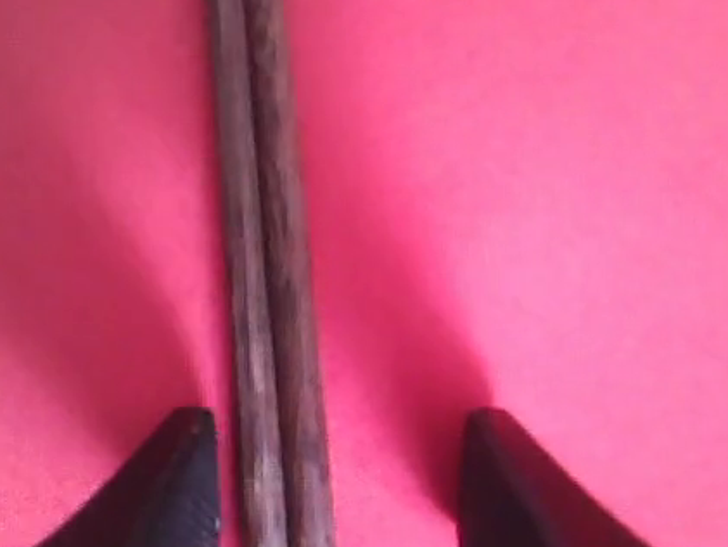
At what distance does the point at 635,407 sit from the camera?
126 millimetres

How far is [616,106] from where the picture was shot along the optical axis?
0.12 metres

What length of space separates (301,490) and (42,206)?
54 mm

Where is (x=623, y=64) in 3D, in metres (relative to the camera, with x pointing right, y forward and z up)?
(0.036, 0.121, 0.029)

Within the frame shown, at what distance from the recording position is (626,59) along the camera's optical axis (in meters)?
0.12

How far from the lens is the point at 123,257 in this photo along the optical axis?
120mm

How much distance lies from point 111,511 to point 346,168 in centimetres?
5.6

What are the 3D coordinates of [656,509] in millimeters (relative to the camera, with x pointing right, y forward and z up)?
(42, 127, -34)

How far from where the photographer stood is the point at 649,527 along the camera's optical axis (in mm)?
127

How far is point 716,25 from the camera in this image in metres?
0.12

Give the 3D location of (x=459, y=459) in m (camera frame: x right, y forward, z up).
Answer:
(0.014, 0.125, -0.027)

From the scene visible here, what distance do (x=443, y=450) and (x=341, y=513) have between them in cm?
1.7

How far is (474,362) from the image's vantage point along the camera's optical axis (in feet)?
0.41

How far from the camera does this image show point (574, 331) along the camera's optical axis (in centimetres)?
12.4

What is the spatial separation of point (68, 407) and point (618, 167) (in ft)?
0.28

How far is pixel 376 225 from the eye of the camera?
0.12 meters

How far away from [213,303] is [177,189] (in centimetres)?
1.7

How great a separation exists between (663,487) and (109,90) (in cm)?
9.7
